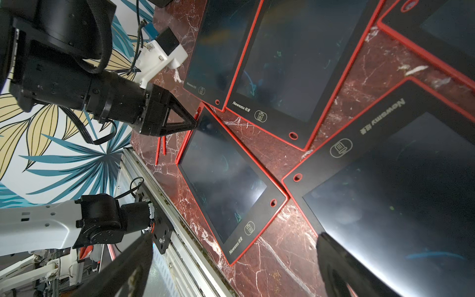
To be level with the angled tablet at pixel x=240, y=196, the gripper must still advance 12.6 cm.
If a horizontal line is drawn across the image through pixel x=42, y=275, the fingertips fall above it.
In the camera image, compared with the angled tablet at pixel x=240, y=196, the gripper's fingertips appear lower.
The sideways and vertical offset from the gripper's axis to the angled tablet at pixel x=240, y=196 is 0.8 cm right and 8.3 cm down.
